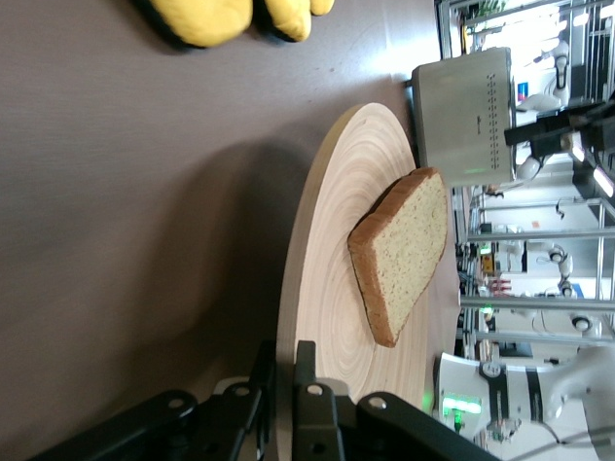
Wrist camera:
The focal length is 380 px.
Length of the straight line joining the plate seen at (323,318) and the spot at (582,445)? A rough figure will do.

Approximately 850mm.

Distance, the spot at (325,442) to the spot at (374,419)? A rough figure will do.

Approximately 21mm.

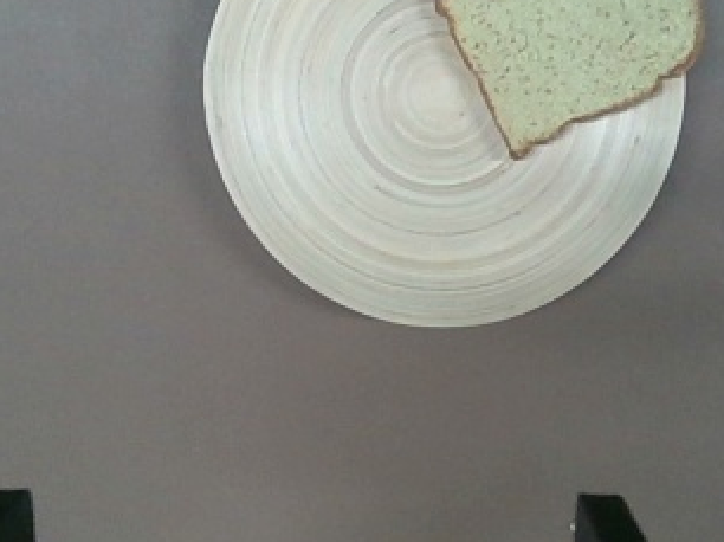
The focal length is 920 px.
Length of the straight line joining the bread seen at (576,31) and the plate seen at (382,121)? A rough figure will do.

Approximately 138mm.

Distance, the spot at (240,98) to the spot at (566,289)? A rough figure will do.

Approximately 248mm.

